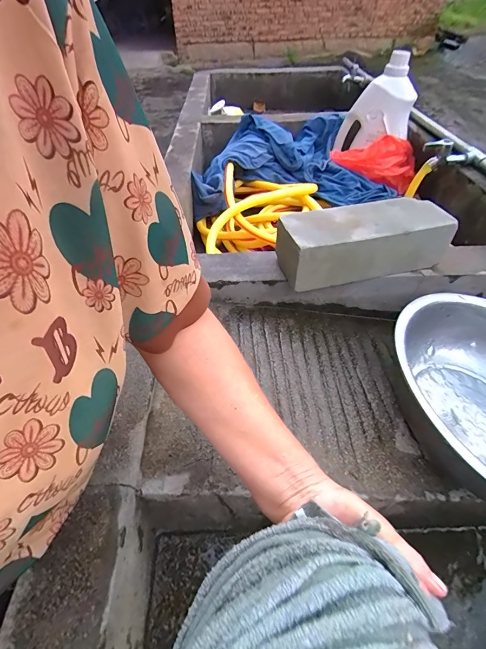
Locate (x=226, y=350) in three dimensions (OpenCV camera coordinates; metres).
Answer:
(-0.015, 0.024, 0.305)

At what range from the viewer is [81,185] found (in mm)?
163

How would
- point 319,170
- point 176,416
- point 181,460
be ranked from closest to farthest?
1. point 181,460
2. point 176,416
3. point 319,170

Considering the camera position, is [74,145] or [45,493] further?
[45,493]

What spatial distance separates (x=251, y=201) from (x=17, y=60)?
3.060 feet

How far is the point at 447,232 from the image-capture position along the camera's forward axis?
1.604 feet

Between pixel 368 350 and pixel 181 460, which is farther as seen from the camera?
pixel 368 350

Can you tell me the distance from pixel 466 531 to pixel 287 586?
0.455m

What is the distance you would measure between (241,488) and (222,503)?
0.098 ft

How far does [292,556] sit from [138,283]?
0.607 ft

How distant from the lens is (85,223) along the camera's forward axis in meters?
0.172

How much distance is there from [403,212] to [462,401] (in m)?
0.295

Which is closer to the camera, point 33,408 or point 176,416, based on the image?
point 33,408

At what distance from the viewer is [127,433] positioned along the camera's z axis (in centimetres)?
35.7

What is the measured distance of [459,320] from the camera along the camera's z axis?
20.14 inches

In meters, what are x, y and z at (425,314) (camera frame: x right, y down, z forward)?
(0.266, -0.015, 0.482)

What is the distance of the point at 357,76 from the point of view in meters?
1.456

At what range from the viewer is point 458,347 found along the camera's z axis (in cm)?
51.6

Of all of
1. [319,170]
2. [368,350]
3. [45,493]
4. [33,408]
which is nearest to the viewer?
[33,408]

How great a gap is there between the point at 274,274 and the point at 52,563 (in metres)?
0.437

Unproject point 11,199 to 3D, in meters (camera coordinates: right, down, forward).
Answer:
(-0.096, -0.052, 0.137)

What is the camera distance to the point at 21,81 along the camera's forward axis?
0.137 meters

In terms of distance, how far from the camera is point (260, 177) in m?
1.022
